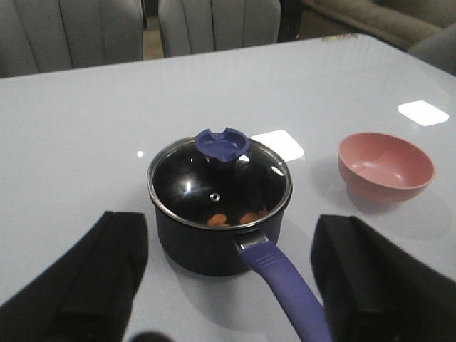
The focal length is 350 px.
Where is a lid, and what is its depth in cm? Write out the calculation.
Pixel: (217, 172)
Endpoints: (147, 178), (290, 178)
Size in the image = 290 − 147 = 143 px
Real size ≈ 16.6 cm
Depth = focal length × real size / size in the image = 350 × 16.6 / 143 = 40.6 cm
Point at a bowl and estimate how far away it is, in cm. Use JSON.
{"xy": [383, 167], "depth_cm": 54.8}
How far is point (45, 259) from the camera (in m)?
0.418
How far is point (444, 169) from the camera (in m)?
0.583
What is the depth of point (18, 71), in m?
1.142
